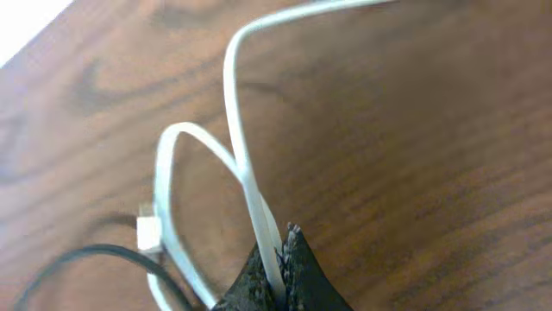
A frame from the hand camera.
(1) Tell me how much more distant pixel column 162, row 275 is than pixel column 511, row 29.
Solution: around 1.6 inches
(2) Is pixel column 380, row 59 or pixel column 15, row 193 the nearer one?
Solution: pixel column 380, row 59
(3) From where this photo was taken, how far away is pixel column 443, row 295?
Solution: around 3.6 inches
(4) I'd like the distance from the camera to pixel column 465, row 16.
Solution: around 4.0 inches
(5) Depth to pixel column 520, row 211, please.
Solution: around 3.4 inches
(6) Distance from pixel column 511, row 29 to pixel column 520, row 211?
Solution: around 2.4 inches
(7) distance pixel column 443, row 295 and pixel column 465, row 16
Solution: around 3.8 inches
